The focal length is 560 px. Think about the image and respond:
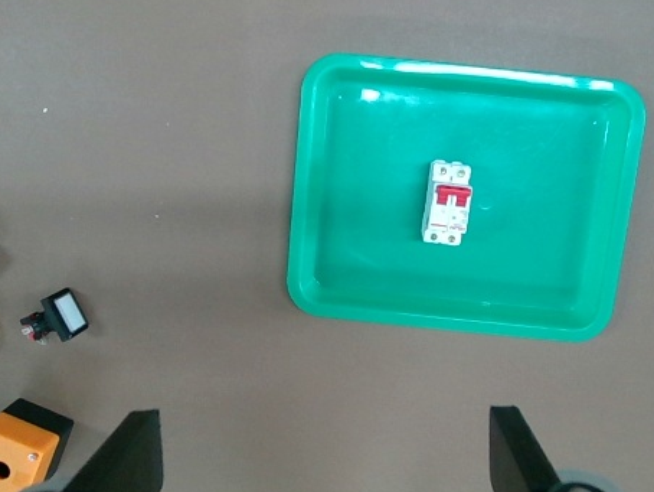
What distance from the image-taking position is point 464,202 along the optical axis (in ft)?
1.647

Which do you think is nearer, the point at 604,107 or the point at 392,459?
the point at 604,107

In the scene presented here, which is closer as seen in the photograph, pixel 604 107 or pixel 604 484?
pixel 604 107

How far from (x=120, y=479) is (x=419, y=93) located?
1.591 ft

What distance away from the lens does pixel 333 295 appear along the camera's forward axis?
587 millimetres

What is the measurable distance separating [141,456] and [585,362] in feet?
1.818

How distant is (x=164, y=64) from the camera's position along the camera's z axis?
56.6 cm

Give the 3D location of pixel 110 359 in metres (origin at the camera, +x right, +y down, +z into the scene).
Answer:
(-0.240, 0.126, 0.643)

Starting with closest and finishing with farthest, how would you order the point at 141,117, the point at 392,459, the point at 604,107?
the point at 604,107, the point at 141,117, the point at 392,459

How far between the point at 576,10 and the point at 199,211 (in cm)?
43.0

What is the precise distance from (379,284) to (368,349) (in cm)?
7.3

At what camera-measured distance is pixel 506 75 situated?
0.518 m

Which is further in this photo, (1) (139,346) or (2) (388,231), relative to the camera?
(1) (139,346)

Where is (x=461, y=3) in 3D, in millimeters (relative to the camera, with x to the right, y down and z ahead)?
(131, -236, 524)

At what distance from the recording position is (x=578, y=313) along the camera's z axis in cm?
56.6

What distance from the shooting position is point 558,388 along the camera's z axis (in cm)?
59.6

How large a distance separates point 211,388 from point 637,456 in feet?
1.567

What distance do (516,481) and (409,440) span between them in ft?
1.747

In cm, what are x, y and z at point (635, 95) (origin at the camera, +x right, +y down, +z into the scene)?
(29.2, -14.1, 50.0)

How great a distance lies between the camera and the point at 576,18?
0.515m

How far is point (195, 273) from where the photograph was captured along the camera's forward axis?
0.611 m

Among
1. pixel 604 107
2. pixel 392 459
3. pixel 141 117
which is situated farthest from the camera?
pixel 392 459

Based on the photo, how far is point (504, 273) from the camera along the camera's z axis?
0.576 meters
